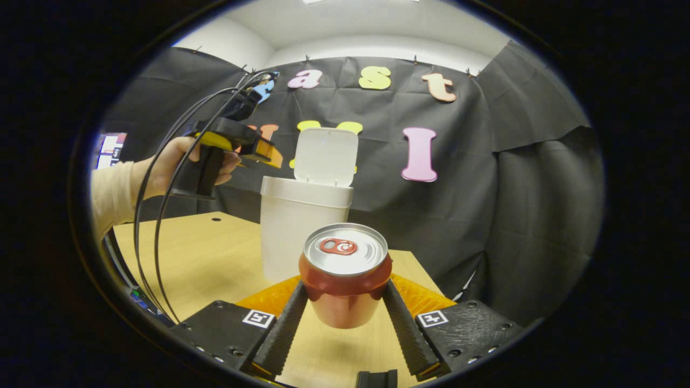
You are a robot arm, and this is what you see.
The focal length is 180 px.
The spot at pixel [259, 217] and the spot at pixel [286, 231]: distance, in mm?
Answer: 636
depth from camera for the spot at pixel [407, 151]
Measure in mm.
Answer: 739
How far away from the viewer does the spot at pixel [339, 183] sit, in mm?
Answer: 520
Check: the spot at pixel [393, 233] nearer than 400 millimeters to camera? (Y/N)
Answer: N.
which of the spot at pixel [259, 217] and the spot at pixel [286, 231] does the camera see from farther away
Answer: spot at pixel [259, 217]
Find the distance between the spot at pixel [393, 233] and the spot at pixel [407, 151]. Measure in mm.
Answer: 439
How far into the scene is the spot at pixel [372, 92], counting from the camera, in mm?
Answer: 786
